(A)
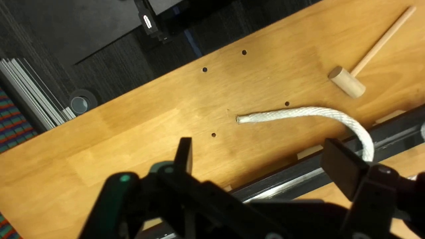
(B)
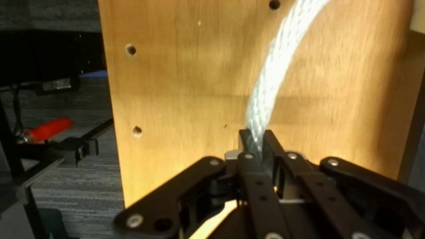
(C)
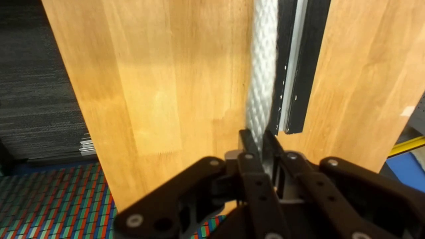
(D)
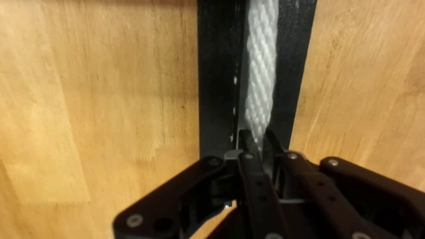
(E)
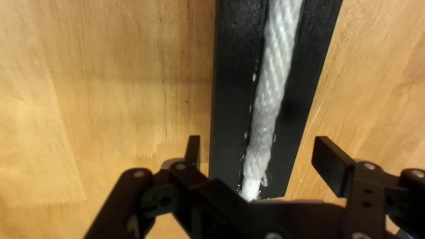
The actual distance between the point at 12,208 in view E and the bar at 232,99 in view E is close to 263 mm.
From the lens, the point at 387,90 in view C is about 435 mm away.
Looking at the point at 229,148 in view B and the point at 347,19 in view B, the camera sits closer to the point at 347,19 in view B.
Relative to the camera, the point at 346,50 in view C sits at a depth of 376 mm.
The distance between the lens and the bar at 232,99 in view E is 160 mm.
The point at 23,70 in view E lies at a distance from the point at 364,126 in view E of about 314 mm.
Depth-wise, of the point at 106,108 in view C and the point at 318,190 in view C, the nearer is the point at 318,190 in view C.
